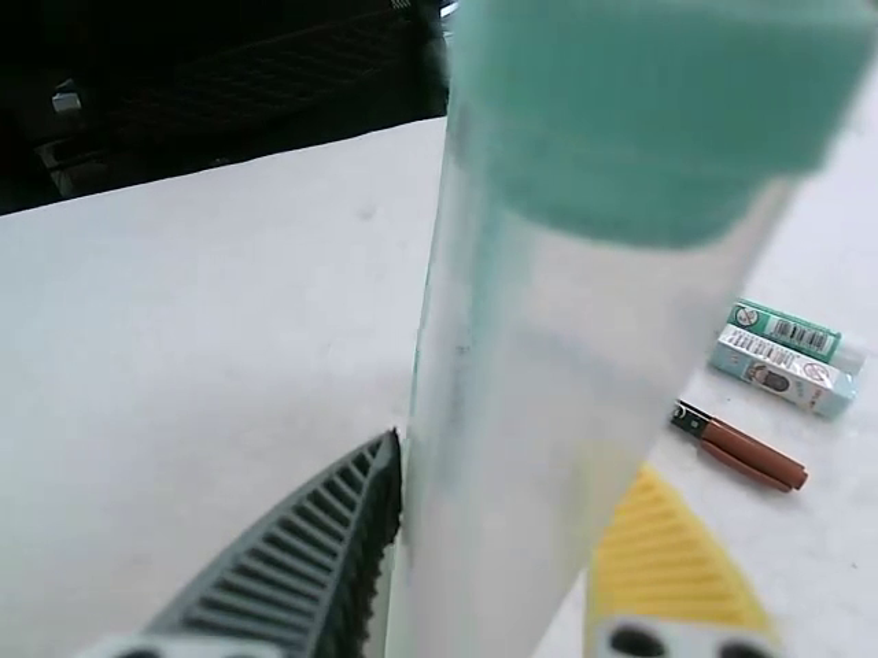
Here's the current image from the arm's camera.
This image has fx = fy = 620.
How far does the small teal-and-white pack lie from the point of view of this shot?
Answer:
I'd estimate 27.8 cm.
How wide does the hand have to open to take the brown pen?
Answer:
Approximately 1.4 cm.
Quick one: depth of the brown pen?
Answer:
25.1 cm, roughly.
